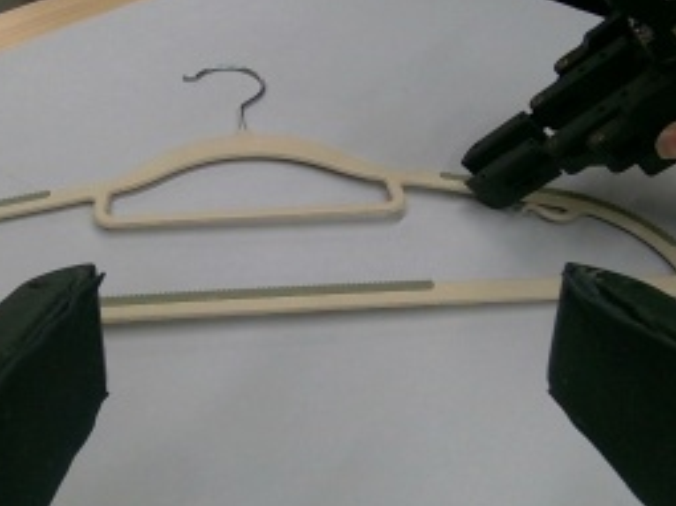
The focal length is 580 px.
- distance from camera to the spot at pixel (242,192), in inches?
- 11.7 inches.
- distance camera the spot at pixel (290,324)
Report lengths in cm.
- 24.3 centimetres.
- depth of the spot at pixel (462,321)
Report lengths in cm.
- 25.6 centimetres.
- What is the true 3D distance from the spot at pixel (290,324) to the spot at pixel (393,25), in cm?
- 29.4 centimetres.
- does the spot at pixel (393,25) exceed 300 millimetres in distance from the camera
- Yes.
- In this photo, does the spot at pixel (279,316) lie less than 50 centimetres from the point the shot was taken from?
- Yes.
